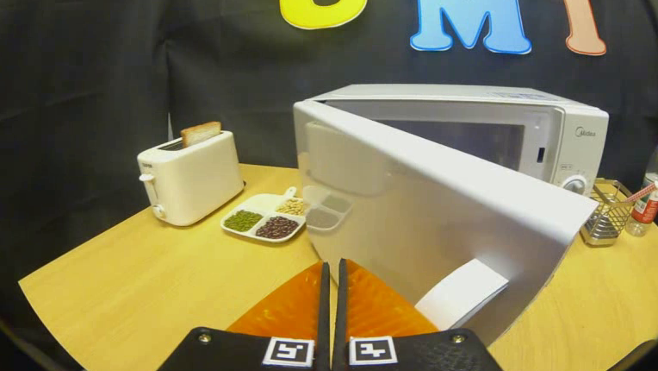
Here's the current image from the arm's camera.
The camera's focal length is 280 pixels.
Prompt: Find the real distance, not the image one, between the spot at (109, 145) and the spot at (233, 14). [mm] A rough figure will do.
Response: 603

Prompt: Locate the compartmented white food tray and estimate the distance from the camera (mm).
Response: (264, 217), 504 mm

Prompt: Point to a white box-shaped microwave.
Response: (537, 128)

